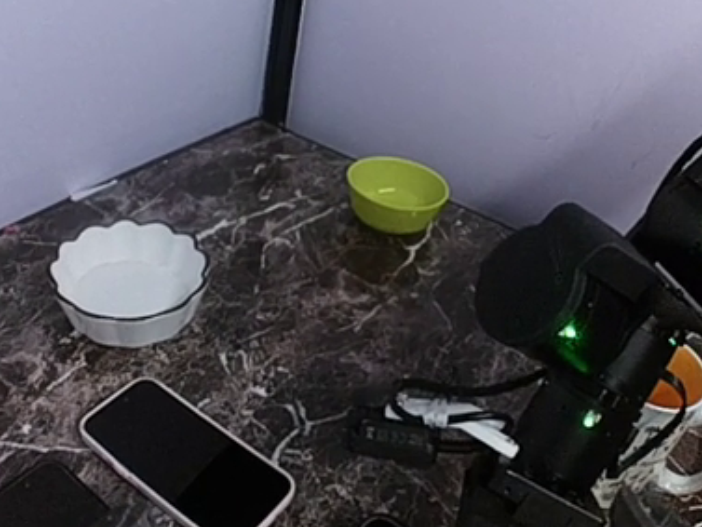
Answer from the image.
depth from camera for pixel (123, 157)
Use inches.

Around 29.4 inches.

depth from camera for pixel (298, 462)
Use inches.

Around 17.6 inches.

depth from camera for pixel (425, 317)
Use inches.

Around 23.6 inches.

